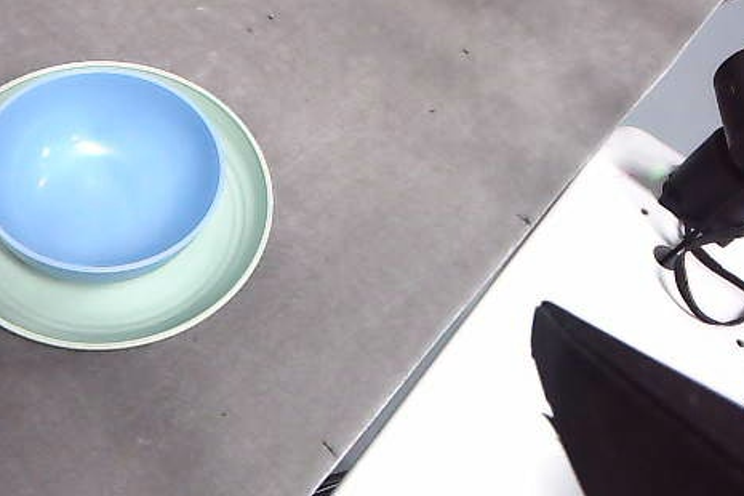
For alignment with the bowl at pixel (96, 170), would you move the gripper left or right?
left
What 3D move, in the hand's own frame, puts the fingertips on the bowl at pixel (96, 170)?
left 11.1 centimetres, down 10.4 centimetres, forward 32.8 centimetres
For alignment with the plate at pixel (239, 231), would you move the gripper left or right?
left
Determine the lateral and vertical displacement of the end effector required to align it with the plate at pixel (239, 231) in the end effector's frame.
left 1.8 centimetres, down 13.2 centimetres
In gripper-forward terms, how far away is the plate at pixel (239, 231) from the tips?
29.8 centimetres
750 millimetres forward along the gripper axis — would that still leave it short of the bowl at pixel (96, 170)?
no
